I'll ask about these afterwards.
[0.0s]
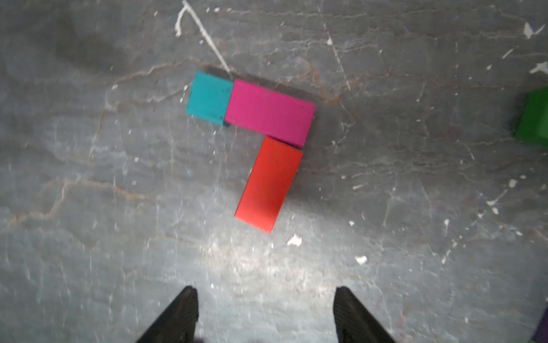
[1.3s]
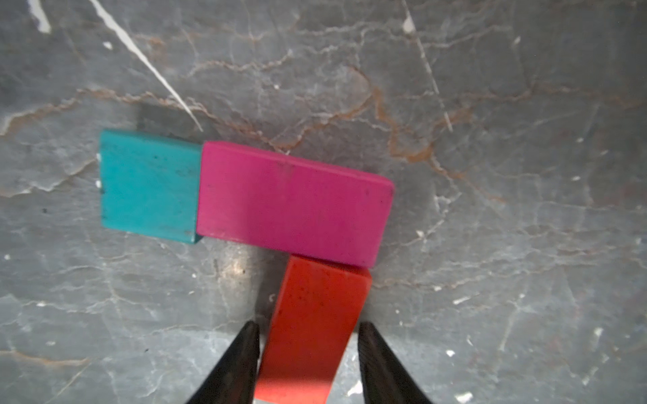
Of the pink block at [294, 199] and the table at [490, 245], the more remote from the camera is the table.
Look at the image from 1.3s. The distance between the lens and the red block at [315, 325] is 3.2 inches.
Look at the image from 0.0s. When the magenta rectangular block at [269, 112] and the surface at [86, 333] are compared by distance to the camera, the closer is the magenta rectangular block at [269, 112].
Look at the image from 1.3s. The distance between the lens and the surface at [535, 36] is 2.9 inches.
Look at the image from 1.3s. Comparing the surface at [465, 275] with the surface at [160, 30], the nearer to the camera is the surface at [160, 30].
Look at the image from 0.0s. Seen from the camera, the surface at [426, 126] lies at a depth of 6.1 inches.
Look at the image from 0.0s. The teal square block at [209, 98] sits 6.2 inches from the camera.
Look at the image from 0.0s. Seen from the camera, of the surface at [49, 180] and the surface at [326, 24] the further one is the surface at [49, 180].
